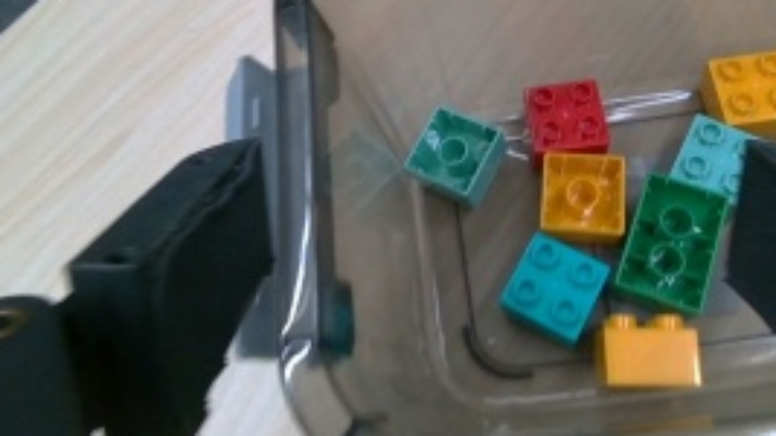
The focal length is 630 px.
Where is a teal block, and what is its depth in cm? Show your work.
Pixel: (454, 155)
Edges: (439, 192), (475, 119)
Apparent size = √((475 − 439)² + (192 − 119)²) = 81 px
Actual size ≈ 3.5 cm
Depth = focal length × actual size / apparent size = 630 × 3.5 / 81 = 27.2 cm
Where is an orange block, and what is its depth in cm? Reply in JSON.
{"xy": [751, 94], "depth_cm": 26.0}
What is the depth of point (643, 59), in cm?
27.3
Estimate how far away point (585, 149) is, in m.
0.26
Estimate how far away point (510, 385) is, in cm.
24.8
